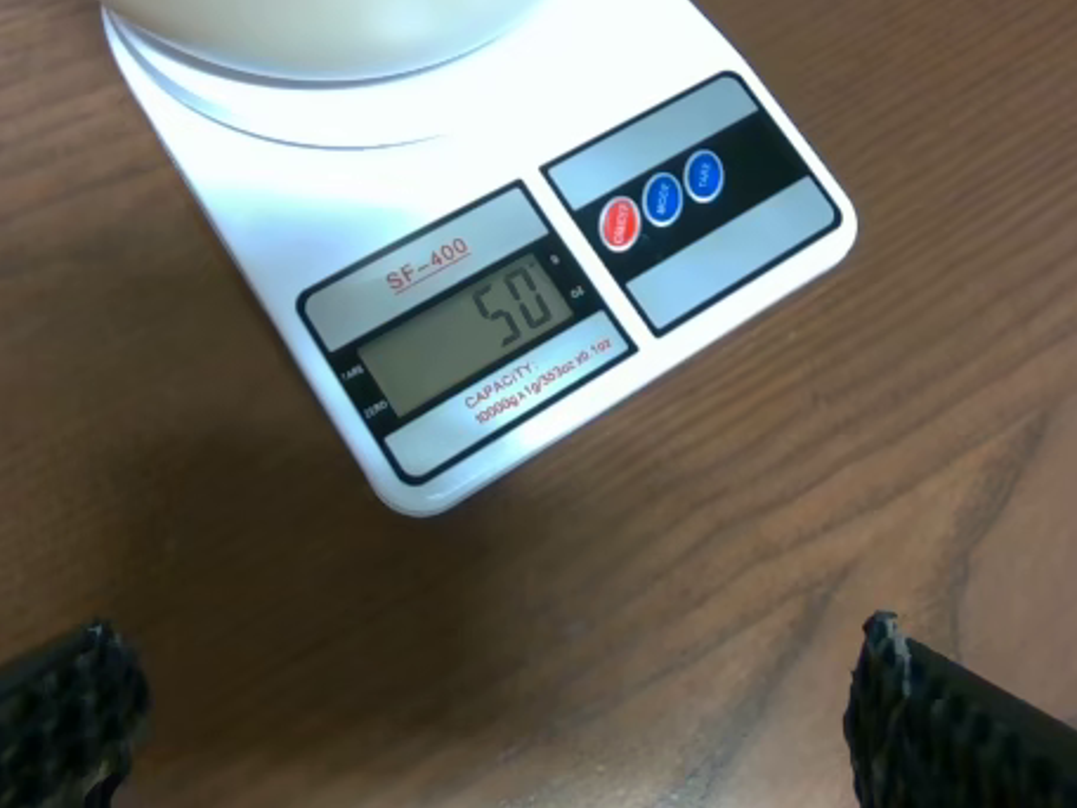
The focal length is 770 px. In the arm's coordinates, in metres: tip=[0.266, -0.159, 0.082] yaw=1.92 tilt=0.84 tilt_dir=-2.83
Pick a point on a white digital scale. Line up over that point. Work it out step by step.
White digital scale: pixel (513, 218)
Where the gripper would land: (477, 696)
Gap right in the image: about 0.006 m
Gap up in the image: about 0.114 m
Image right, in the arm's axes = (cos(yaw), sin(yaw)) = (cos(1.92), sin(1.92)) = (-0.342, 0.940)
Image up, in the arm's axes = (-sin(yaw), cos(yaw)) = (-0.940, -0.342)
Move = gap right * image right + gap up * image up = 0.006 * (-0.342, 0.940) + 0.114 * (-0.940, -0.342) = (-0.109, -0.033) m
New position = tip + move = (0.266, -0.159) + (-0.109, -0.033) = (0.157, -0.192) m
Length of the move = sqrt((-0.109)^2 + (-0.033)^2) = 0.114 m
Lined up to begin with (within 0.02 m)? 0.114 >= 0.02, so no
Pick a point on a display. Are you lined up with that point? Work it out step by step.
Display: pixel (499, 313)
Where the gripper would land: (477, 696)
Gap right in the image: about 0.002 m
Gap up in the image: about 0.089 m
Image right, in the arm's axes = (cos(yaw), sin(yaw)) = (cos(1.92), sin(1.92)) = (-0.342, 0.940)
Image up, in the arm's axes = (-sin(yaw), cos(yaw)) = (-0.940, -0.342)
Move = gap right * image right + gap up * image up = 0.002 * (-0.342, 0.940) + 0.089 * (-0.940, -0.342) = (-0.084, -0.029) m
New position = tip + move = (0.266, -0.159) + (-0.084, -0.029) = (0.182, -0.188) m
Length of the move = sqrt((-0.084)^2 + (-0.029)^2) = 0.089 m
Lined up (within 0.02 m)? 0.089 >= 0.02, so no
